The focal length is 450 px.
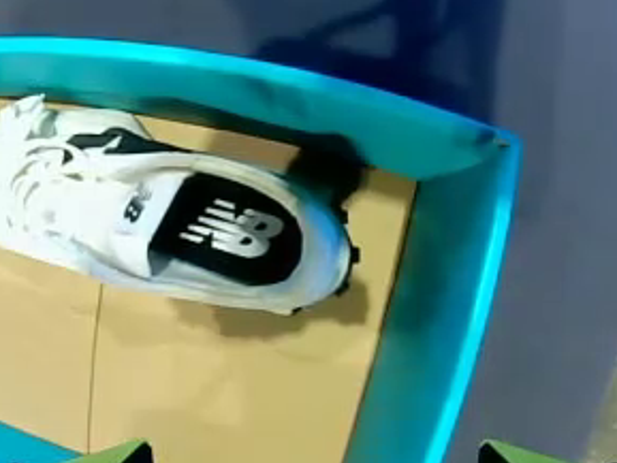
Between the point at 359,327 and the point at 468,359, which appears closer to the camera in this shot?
the point at 468,359

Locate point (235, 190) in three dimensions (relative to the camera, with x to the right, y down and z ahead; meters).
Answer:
(-0.044, -0.025, 0.272)

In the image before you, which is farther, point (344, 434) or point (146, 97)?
point (344, 434)

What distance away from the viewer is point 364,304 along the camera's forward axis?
0.320 m

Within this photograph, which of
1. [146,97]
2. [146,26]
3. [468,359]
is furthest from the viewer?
[146,26]

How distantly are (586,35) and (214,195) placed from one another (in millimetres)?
349

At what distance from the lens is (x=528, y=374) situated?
1.089 feet

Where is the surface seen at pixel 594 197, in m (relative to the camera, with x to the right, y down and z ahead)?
(0.243, -0.035, 0.330)

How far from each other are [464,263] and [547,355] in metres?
0.198

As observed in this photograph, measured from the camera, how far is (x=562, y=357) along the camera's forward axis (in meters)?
0.333

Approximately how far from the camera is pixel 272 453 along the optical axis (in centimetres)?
32.1

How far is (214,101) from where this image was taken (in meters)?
0.230

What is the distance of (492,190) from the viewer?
0.192 m

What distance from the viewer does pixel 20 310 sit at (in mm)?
308

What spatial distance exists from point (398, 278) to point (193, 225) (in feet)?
0.484

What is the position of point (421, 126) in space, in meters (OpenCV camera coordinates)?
(0.049, -0.047, 0.192)

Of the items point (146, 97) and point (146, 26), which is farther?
point (146, 26)

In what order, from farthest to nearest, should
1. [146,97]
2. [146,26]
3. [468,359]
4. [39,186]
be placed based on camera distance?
1. [146,26]
2. [146,97]
3. [39,186]
4. [468,359]

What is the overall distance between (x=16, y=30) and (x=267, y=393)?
1.226ft

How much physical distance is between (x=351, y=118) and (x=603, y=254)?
0.275 meters

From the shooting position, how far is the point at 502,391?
331mm

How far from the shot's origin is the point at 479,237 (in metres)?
0.196

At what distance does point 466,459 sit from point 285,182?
0.927 ft
